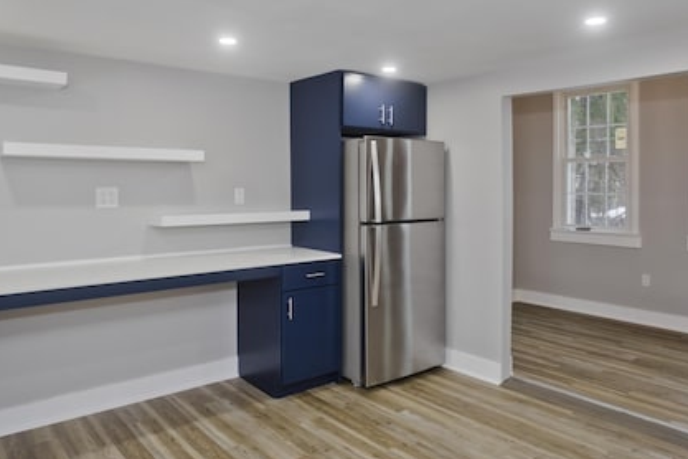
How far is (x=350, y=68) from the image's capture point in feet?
12.5

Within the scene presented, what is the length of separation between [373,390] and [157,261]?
165 cm

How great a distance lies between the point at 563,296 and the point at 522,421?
2872 millimetres

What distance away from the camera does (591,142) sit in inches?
223

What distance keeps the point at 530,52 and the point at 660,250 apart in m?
2.79

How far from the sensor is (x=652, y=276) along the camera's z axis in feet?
17.1

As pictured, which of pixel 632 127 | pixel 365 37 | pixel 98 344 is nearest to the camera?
pixel 365 37

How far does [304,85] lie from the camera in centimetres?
420

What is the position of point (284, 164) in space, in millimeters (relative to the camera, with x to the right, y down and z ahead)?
(-450, -501, 4378)

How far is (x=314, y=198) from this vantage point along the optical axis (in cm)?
420

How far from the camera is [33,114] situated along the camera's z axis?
331cm

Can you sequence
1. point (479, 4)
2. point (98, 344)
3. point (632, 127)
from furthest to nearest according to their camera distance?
point (632, 127) → point (98, 344) → point (479, 4)

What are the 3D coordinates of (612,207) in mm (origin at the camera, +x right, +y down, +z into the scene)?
(2643, -222, 5540)

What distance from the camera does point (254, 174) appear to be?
4.22 metres

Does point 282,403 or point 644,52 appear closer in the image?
point 644,52

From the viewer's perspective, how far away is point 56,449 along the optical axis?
3.12 m

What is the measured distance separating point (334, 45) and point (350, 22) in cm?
45

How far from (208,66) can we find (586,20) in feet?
7.69

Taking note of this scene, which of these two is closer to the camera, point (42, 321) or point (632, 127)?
point (42, 321)

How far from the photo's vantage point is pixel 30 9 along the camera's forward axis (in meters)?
2.58

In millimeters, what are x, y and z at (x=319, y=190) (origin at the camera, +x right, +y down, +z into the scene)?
(-176, -284, 4145)

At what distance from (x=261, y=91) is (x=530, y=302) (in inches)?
149

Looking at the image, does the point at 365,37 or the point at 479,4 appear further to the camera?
the point at 365,37
